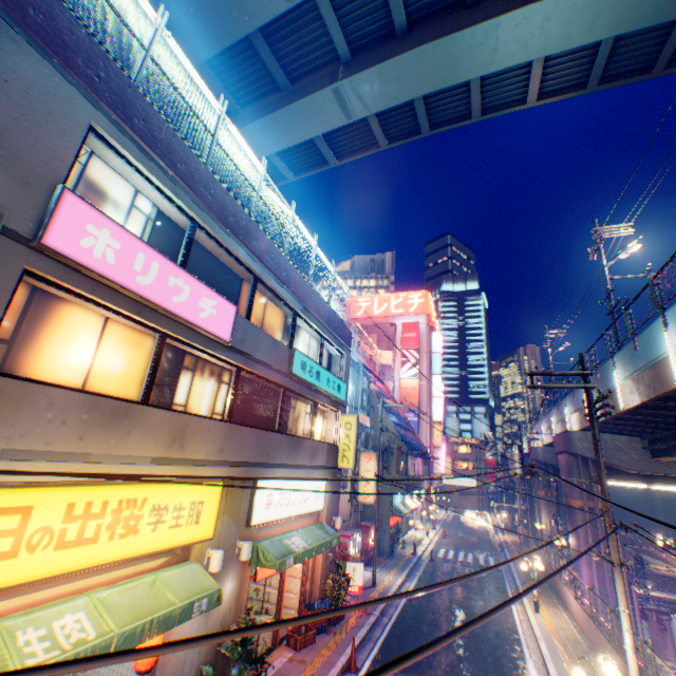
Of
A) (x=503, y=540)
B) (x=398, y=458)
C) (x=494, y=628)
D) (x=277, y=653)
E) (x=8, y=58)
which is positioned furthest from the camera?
(x=503, y=540)

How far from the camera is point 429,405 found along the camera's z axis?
48750 mm

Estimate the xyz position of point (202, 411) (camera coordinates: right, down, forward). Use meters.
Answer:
(-3.63, 1.96, 9.03)

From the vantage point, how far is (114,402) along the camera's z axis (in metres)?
6.20

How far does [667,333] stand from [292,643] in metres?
16.5

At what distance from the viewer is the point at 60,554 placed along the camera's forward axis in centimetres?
540

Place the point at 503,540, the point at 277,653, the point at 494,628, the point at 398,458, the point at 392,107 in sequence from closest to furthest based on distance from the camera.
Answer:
the point at 277,653 → the point at 494,628 → the point at 392,107 → the point at 398,458 → the point at 503,540

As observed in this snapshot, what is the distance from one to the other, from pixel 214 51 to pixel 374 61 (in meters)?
7.30

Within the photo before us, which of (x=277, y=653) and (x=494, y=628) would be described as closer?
(x=277, y=653)

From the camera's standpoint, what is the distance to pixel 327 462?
1505 centimetres

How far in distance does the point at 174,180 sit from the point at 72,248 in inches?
124

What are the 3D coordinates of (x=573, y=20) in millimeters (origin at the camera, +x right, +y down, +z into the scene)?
(9235, -12472, 13281)

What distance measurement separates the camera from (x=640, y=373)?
44.3 ft

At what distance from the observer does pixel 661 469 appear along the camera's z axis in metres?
19.9

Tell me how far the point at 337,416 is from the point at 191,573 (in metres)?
9.89

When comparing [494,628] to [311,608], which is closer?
[311,608]

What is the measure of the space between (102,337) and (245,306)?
4726mm

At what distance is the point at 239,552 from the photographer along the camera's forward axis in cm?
966

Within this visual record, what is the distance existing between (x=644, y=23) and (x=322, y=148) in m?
15.3

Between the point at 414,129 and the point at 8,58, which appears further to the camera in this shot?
the point at 414,129

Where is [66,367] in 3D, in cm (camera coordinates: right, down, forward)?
(-486, 52, 604)

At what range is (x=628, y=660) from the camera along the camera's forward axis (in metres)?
8.27

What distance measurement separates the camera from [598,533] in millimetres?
20109
